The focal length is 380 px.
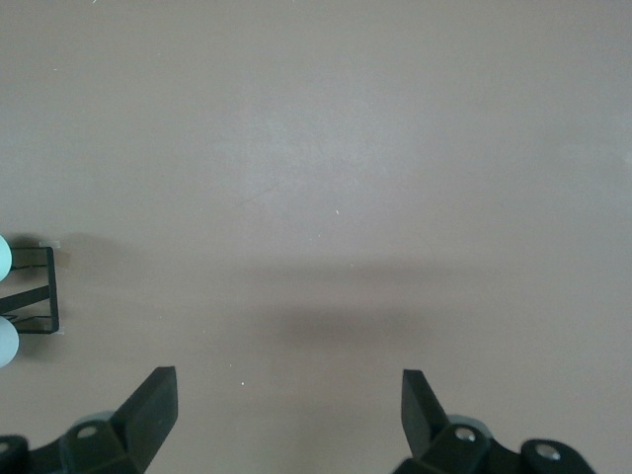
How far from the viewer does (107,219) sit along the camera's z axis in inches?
22.21

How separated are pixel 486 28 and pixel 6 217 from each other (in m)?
0.749

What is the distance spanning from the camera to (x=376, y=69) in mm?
535

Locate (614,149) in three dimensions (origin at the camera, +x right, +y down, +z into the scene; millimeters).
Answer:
(423, -127, 540)

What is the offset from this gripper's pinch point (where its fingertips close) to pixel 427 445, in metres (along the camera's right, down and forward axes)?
(0.044, 0.003, -0.049)

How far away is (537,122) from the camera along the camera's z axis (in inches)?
21.20

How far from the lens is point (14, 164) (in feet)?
1.832

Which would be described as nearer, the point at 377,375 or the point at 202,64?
the point at 202,64

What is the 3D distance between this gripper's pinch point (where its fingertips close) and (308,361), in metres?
0.435

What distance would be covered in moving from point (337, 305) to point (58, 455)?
48.3 cm

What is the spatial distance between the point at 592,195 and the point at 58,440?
654 mm

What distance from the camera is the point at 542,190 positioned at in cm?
54.8

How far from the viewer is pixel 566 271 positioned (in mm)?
559

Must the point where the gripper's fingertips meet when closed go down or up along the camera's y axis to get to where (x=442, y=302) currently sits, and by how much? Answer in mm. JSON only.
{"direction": "down", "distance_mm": 36}

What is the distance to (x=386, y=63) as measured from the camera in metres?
0.534

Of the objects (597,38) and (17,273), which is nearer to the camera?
(597,38)

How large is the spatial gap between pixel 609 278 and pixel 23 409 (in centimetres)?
92.1

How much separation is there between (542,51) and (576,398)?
0.514 meters

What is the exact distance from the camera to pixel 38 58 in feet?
1.780

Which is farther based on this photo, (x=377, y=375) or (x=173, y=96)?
(x=377, y=375)

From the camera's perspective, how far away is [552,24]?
525 mm

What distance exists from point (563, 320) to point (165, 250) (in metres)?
0.603

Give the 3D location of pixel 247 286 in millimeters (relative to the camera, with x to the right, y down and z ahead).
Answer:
(-106, 72, 570)

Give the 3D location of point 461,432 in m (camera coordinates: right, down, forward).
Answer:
(0.039, 0.053, 0.105)

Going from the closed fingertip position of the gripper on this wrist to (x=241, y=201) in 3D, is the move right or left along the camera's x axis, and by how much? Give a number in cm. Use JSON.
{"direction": "left", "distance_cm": 10.1}
